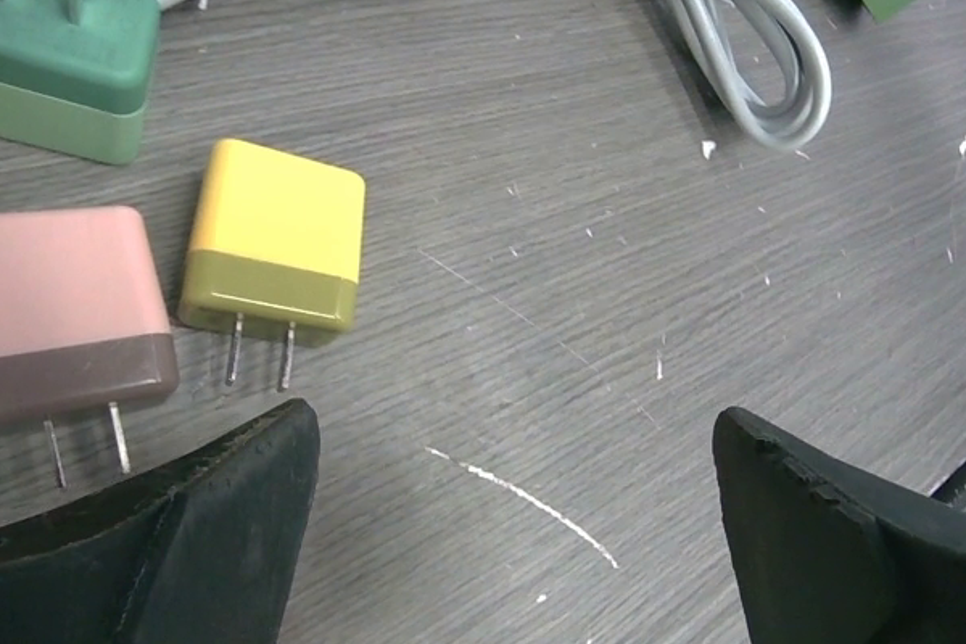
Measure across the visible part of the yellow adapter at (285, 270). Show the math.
Actual size ≈ 4.1 cm
Endpoints: (187, 254), (358, 283)
Size in the image = √((358 − 187)² + (283 − 254)²) = 173 px
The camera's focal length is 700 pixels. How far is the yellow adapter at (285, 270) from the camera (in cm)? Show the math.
Depth = focal length × actual size / size in the image = 700 × 4.1 / 173 = 16.6 cm
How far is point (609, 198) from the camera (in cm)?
26.6
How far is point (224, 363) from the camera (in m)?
0.18
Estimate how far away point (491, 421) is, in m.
0.22
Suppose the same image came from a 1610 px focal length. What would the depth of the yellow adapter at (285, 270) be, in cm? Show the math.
Depth = focal length × actual size / size in the image = 1610 × 4.1 / 173 = 38.2 cm
